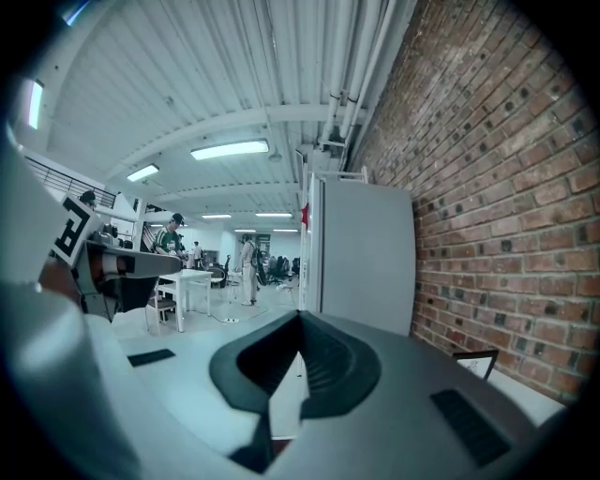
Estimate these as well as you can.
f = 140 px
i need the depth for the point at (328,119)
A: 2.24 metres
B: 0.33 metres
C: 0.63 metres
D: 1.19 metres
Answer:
D: 1.19 metres
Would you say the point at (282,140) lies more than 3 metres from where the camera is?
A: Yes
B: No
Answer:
B: No
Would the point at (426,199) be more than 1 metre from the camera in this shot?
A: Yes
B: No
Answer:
B: No
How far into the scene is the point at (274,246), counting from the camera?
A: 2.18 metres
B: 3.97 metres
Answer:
B: 3.97 metres
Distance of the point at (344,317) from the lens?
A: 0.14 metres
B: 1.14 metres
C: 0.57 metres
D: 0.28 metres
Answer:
C: 0.57 metres
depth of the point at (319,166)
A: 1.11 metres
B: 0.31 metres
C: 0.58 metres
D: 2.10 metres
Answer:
D: 2.10 metres
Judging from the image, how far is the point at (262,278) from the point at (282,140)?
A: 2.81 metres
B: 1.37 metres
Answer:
A: 2.81 metres
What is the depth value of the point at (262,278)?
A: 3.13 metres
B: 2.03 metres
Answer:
A: 3.13 metres
